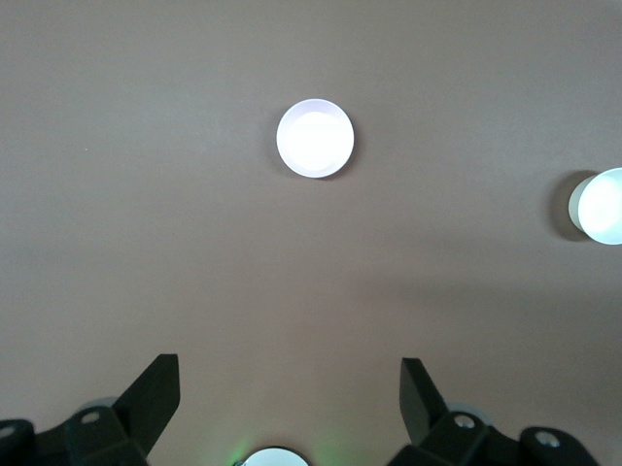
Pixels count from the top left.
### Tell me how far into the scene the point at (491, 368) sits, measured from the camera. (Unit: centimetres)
67.1

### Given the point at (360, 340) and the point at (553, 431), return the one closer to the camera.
point at (553, 431)

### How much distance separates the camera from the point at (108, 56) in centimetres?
62.3

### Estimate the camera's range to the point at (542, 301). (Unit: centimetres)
64.8

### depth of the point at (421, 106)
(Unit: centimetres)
61.1

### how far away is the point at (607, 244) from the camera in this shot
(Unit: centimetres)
62.8

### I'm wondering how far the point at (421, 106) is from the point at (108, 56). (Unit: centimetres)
52.5

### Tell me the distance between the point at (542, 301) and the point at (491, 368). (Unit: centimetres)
14.9

